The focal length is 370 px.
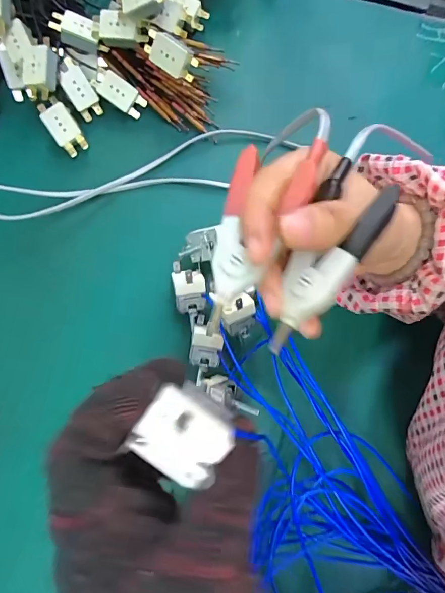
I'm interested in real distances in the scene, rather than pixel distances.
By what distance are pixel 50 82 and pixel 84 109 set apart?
0.135 ft

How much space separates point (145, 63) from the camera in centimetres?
40.7

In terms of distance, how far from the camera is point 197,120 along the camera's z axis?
0.42m

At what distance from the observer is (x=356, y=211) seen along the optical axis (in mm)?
168

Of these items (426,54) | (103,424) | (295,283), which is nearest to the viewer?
(103,424)

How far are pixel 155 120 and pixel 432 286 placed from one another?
1.125 ft

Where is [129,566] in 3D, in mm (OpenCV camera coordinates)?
(-33, 97, 134)

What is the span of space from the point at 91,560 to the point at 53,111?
1.339ft

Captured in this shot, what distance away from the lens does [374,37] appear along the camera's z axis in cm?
44.3

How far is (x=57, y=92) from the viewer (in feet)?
1.31

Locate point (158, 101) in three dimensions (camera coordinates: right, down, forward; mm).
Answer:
(-71, -217, 416)

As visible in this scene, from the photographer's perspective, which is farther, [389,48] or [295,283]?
[389,48]

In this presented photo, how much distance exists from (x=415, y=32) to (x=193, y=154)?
0.31 m

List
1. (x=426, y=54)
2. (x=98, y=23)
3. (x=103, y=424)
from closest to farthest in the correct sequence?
1. (x=103, y=424)
2. (x=98, y=23)
3. (x=426, y=54)

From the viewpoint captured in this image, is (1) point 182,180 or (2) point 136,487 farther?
(1) point 182,180

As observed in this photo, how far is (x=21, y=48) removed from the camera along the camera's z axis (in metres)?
0.38

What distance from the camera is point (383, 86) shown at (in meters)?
0.43

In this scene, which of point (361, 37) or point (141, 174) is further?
point (361, 37)

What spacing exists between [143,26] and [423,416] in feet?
1.46

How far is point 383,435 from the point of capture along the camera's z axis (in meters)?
0.36

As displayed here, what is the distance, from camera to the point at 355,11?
1.521ft

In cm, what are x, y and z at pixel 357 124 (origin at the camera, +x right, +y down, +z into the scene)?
(15.3, -19.4, 42.1)

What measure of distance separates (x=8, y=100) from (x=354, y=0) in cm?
43.7
